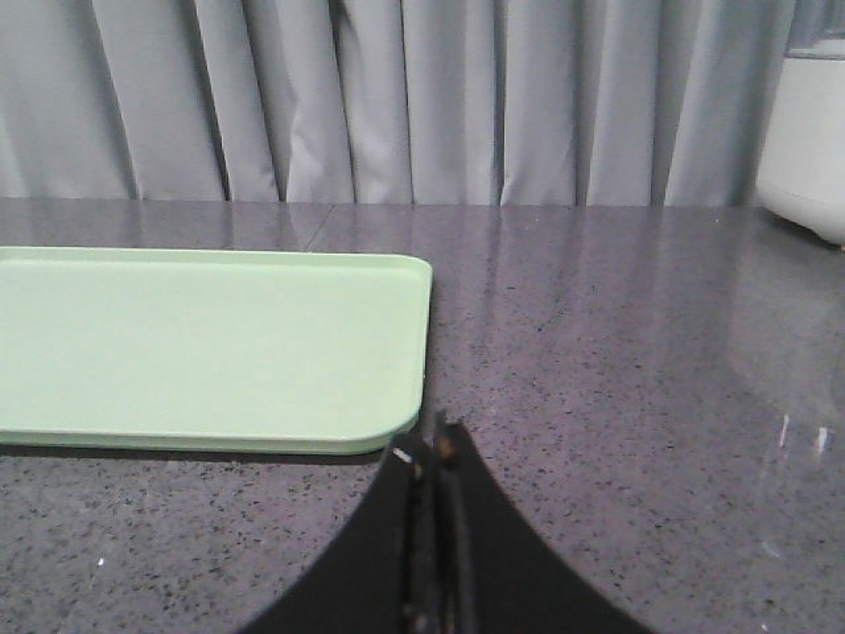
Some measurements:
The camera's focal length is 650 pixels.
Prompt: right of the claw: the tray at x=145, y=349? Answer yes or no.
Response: No.

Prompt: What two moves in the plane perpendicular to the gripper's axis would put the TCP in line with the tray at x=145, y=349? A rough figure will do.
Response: Left: 166mm, down: 91mm.

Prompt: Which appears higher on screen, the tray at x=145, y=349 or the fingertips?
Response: The tray at x=145, y=349.

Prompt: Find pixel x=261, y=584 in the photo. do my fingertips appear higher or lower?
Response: Higher.

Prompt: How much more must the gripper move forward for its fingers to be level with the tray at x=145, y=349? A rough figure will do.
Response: 254mm.

